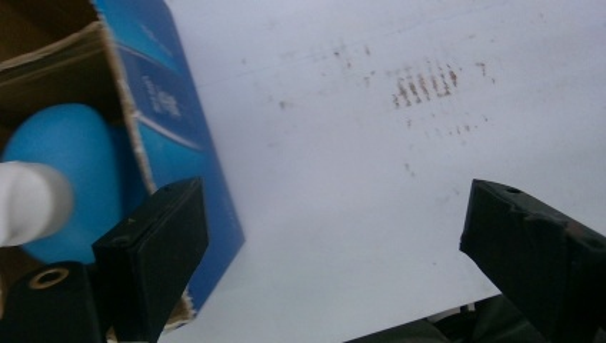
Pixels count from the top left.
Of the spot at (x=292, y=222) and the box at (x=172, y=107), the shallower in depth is the box at (x=172, y=107).
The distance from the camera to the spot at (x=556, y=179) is 33.5 centimetres.
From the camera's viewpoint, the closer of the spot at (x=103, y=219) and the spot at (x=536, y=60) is the spot at (x=103, y=219).
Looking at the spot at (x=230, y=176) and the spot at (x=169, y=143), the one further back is the spot at (x=230, y=176).
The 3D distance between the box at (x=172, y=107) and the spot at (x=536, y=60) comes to 36.7 centimetres.
